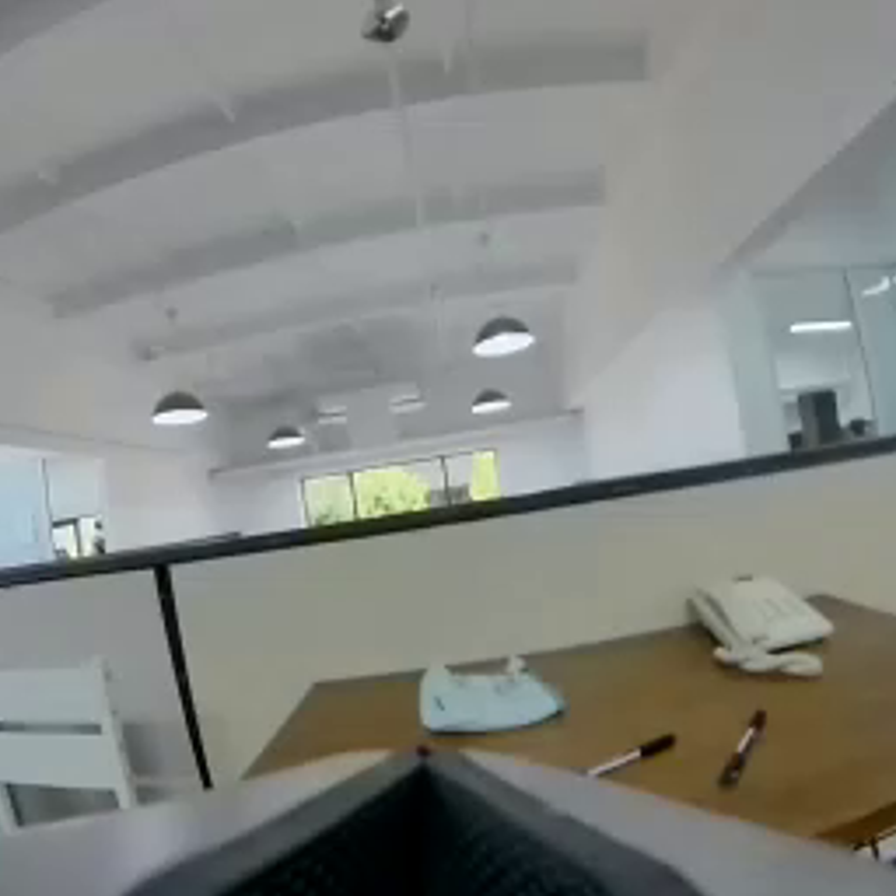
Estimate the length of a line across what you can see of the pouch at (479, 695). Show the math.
True span ≈ 17.5 cm
Edges: (420, 699), (549, 691)
Span in pixels = √((549 − 420)² + (699 − 691)²) = 129 px
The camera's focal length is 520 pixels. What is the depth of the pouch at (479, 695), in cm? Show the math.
Distance from the camera = focal length × true span / span in pixels = 520 × 17.5 / 129 = 70.5 cm
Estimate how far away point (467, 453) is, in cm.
518.0
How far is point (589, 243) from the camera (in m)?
4.939
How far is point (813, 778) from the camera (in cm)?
38.0
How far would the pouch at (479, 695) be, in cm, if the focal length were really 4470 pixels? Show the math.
Distance from the camera = focal length × true span / span in pixels = 4470 × 17.5 / 129 = 606.4 cm
